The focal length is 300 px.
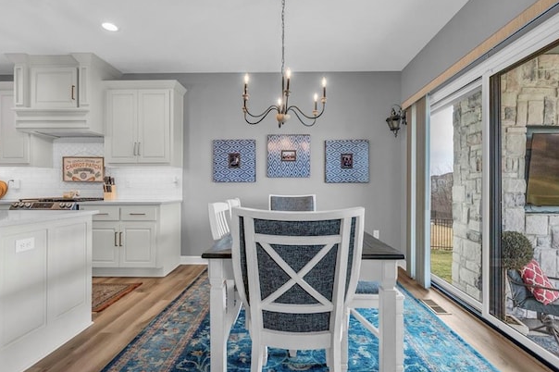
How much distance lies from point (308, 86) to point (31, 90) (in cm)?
342

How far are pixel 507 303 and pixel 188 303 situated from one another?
8.53 ft

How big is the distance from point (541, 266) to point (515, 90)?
4.15 feet

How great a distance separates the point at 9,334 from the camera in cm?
167

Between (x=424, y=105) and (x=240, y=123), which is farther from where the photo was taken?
(x=240, y=123)

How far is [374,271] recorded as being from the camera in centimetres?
149

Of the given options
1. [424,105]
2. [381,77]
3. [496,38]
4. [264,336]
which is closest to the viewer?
[264,336]

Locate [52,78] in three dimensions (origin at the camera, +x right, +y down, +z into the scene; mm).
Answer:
(-2712, -1287, 3590)

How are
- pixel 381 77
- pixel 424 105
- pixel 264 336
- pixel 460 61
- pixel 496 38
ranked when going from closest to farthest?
pixel 264 336, pixel 496 38, pixel 460 61, pixel 424 105, pixel 381 77

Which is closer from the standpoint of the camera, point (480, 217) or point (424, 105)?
point (480, 217)

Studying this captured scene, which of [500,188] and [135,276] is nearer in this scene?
[500,188]

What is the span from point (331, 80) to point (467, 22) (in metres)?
1.83

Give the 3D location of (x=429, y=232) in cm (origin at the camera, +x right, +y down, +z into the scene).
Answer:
(163, 51, 322)

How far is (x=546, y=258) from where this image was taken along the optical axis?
201 cm

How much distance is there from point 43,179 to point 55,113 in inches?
44.0

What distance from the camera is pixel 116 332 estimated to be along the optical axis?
223cm

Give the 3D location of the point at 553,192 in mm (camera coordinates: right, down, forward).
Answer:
(1790, 39, 1934)

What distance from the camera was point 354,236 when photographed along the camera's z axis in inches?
48.2

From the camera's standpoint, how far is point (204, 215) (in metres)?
4.11

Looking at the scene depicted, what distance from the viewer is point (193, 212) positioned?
4122 millimetres

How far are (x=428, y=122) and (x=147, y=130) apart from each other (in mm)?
3309

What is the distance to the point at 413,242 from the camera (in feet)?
11.6

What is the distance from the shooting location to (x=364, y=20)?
2.77 meters
